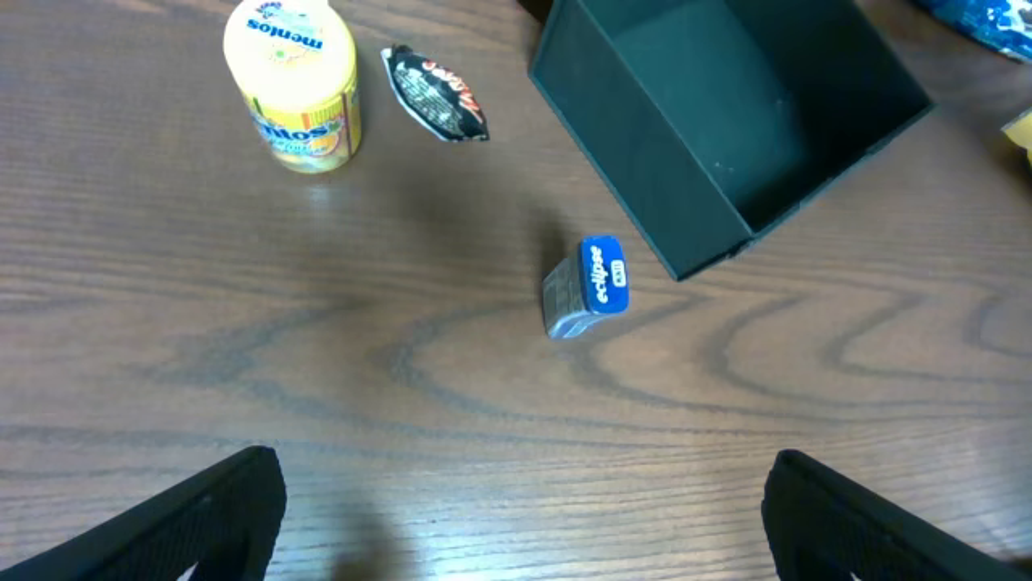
The z-distance from the camera to the black snack packet at (436, 96) is thirty-three centimetres.
Relative to the camera, the lid at (287, 42) sits at a depth of twenty-three centimetres.
The black snack packet at (436, 96) is approximately four centimetres in width.
The actual length of the black snack packet at (436, 96) is close to eight centimetres.
